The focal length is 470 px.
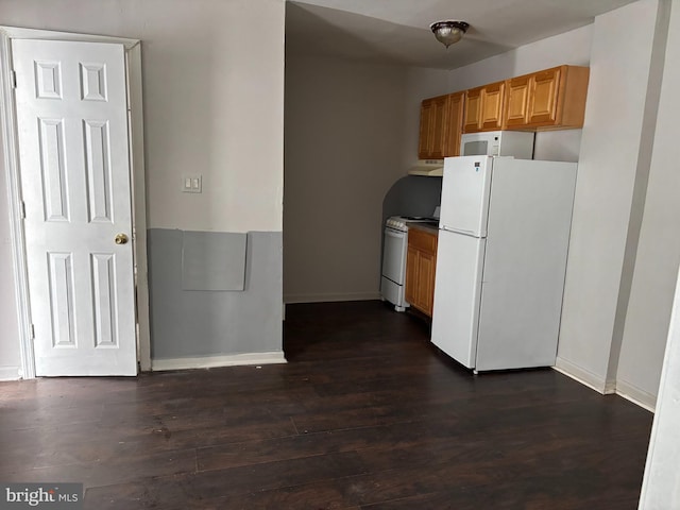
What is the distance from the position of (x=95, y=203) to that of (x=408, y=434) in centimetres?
242

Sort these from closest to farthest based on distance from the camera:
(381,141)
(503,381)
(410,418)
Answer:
(410,418) → (503,381) → (381,141)

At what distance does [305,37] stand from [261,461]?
342cm

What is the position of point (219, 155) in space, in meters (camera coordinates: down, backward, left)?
(-0.69, -3.29, 0.84)

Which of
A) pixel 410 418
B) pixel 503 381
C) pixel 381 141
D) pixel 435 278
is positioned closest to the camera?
pixel 410 418

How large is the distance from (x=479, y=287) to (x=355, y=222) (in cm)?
219

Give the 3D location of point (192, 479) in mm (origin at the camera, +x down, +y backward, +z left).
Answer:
(1044, -2205, 684)

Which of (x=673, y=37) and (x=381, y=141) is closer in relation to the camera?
(x=673, y=37)

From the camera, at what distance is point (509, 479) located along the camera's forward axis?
7.54ft

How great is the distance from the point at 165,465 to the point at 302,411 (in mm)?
848

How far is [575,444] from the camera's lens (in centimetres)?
262

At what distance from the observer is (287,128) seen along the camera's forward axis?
16.2 feet

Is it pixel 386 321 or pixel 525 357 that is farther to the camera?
pixel 386 321

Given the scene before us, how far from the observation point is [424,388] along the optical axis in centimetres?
326

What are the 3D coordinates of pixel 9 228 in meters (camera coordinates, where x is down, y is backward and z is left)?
(-0.17, -3.03, 2.12)

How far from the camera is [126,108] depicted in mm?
3002

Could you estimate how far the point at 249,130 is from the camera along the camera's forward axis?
10.9 feet

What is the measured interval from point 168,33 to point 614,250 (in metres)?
3.28

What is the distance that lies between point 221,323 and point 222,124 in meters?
1.42

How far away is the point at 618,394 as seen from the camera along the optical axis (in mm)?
3250

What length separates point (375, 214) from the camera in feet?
17.8

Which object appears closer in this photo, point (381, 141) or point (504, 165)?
point (504, 165)

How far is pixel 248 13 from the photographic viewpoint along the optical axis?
3.20m
